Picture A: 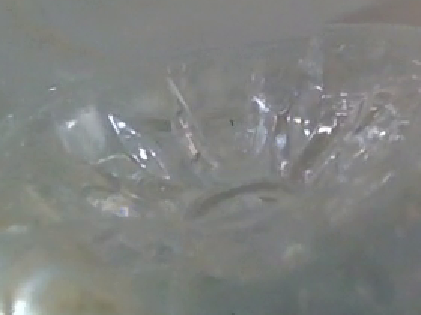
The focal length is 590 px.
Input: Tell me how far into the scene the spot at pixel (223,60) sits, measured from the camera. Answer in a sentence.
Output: The distance between the lens and the spot at pixel (223,60) is 3.5 inches.
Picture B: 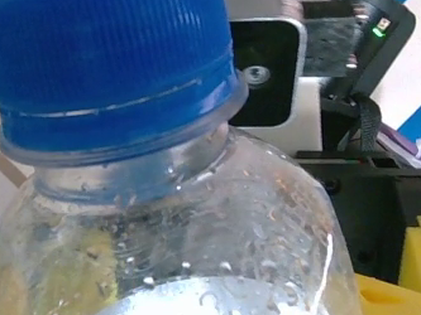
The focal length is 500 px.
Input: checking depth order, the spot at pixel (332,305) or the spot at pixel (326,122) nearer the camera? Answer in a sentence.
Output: Looking at the spot at pixel (332,305) and the spot at pixel (326,122), the camera sits closer to the spot at pixel (332,305).
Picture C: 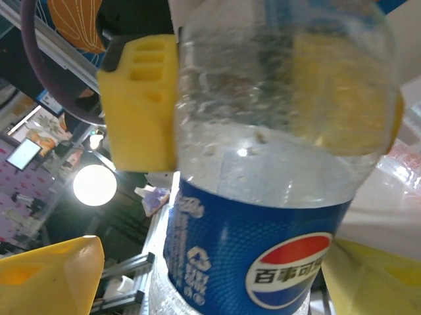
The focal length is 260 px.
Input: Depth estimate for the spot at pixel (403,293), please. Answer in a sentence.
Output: The depth at the spot at pixel (403,293) is 2.3 inches.
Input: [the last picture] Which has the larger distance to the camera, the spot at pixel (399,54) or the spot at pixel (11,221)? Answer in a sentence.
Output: Checking the spot at pixel (399,54) against the spot at pixel (11,221), the farther from the camera turns out to be the spot at pixel (11,221).
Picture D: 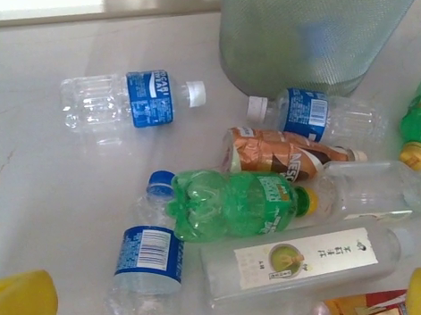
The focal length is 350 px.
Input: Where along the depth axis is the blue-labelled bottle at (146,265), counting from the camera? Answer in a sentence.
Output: The estimated depth of the blue-labelled bottle at (146,265) from the camera is 11.3 inches.
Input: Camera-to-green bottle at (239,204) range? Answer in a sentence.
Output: The depth at the green bottle at (239,204) is 11.5 inches.
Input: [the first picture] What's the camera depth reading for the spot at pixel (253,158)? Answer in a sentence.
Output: The depth at the spot at pixel (253,158) is 3.7 inches.
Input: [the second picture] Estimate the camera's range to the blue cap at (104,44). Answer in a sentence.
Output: Seen from the camera, the blue cap at (104,44) lies at a depth of 2.2 inches.
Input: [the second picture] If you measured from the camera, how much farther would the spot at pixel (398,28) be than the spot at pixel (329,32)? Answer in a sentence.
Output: Measured from the camera, the spot at pixel (398,28) sits behind the spot at pixel (329,32) by 3.9 inches.
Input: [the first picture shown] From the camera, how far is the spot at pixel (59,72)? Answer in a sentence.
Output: In camera coordinates, the spot at pixel (59,72) has a depth of 3.4 inches.
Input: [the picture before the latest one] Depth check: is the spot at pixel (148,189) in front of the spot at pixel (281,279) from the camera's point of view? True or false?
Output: False.
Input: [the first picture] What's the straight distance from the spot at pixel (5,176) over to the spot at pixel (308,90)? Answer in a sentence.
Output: The straight-line distance between the spot at pixel (5,176) and the spot at pixel (308,90) is 1.8 inches.
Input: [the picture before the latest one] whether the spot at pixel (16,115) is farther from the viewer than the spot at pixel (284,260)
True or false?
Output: True.
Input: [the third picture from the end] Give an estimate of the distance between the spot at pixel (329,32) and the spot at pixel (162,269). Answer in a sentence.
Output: The Euclidean distance from the spot at pixel (329,32) to the spot at pixel (162,269) measures 3.5 inches.
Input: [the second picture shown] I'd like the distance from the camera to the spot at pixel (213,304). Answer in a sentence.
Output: In camera coordinates, the spot at pixel (213,304) has a depth of 2.5 inches.
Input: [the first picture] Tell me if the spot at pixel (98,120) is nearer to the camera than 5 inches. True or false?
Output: True.
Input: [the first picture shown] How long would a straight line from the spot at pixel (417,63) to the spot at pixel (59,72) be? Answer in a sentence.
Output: The distance from the spot at pixel (417,63) to the spot at pixel (59,72) is 2.3 inches.
